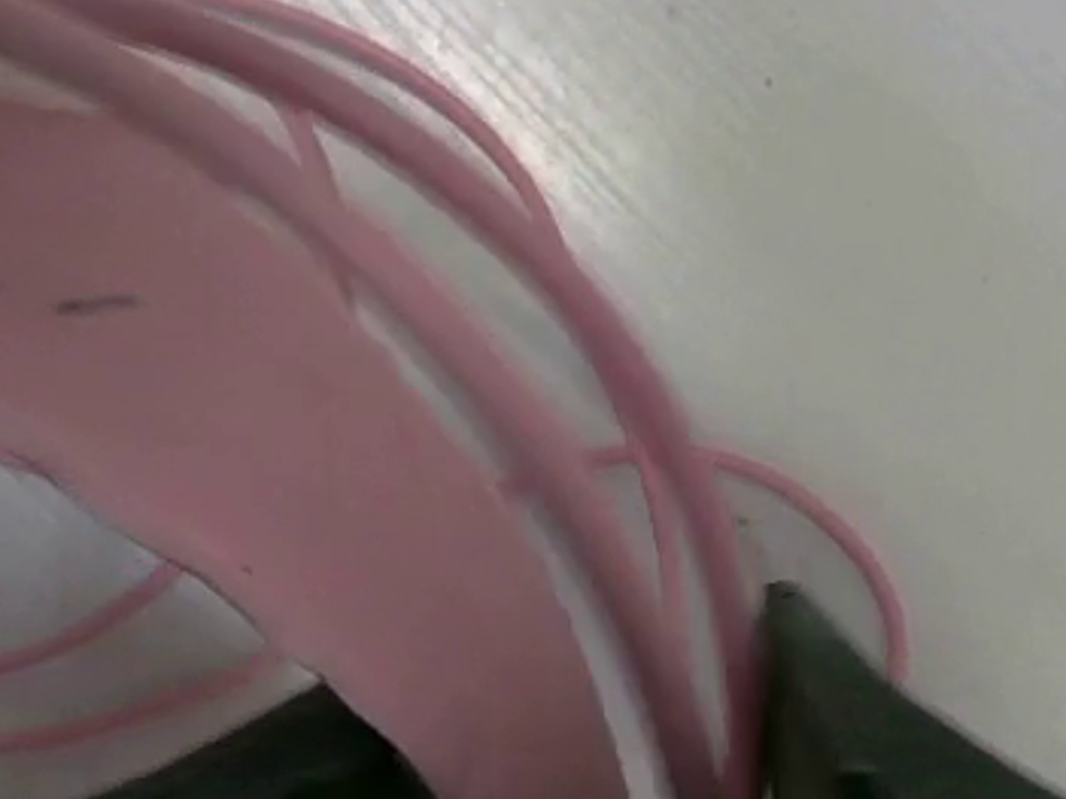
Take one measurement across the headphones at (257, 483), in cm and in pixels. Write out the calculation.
Real size ~ 16.2 cm
Edge pixels: (46, 748), (517, 160)
Apparent size = sqrt((517 - 46)**2 + (748 - 160)**2) = 753 px
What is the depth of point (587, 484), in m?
0.252
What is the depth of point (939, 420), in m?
0.258
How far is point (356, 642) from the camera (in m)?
0.102
